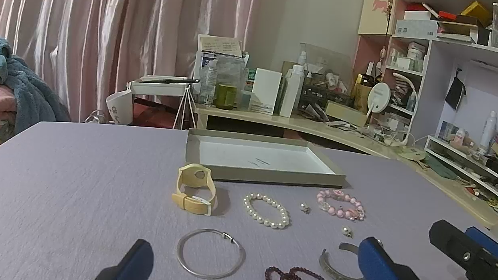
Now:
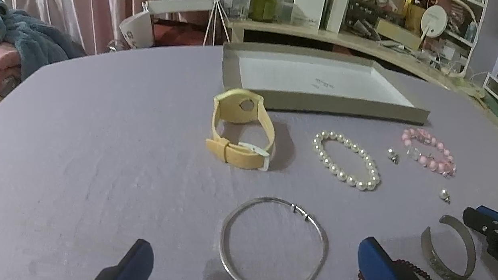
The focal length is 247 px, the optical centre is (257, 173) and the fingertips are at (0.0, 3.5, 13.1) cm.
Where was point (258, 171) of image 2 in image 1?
[204, 215]
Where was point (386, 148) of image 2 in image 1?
[300, 203]
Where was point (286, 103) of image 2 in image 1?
[229, 175]
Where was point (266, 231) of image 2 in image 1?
[205, 246]
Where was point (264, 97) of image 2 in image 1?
[212, 170]
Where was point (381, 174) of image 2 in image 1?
[291, 219]
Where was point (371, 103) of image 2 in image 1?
[297, 174]
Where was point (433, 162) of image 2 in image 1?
[341, 211]
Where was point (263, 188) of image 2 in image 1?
[206, 224]
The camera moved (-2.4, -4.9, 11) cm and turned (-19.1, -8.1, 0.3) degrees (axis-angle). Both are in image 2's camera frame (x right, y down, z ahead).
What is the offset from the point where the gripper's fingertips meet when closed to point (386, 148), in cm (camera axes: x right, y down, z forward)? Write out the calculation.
In image 1: (300, 203)
Lens distortion: too large to triangulate
Estimated depth ≈ 25.3 cm
Right of the camera ≈ 14.8 cm
Down from the camera ≈ -2.9 cm
From the fingertips = (right, down, depth) - fingertips = (14.8, -2.9, 25.3) - (0.0, 3.5, 13.1) = (14.8, -6.4, 12.2) cm
If I closed now, would that point be between the fingertips? no
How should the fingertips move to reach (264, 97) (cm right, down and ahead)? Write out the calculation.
In image 1: (212, 170)
Lens distortion: too large to triangulate
Estimated depth ≈ 25.8 cm
Right of the camera ≈ 0.8 cm
Down from the camera ≈ -8.3 cm
From the fingertips = (right, down, depth) - fingertips = (0.8, -8.3, 25.8) - (0.0, 3.5, 13.1) = (0.8, -11.8, 12.7) cm
If I closed now, would that point be between the fingertips? no
